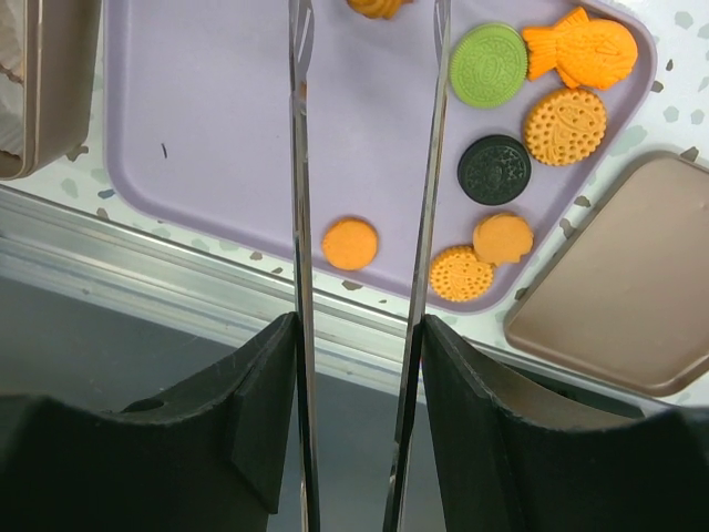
| dist pixel (111, 157) to the black disc at (494, 169) | 10 inches |
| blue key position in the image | no blue key visible |
| purple tray position in the image | (211, 122) |
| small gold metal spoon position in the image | small gold metal spoon not visible |
| pixel (688, 335) to pixel (555, 21) straight line | 11 inches |
| orange fish pixel | (582, 47) |
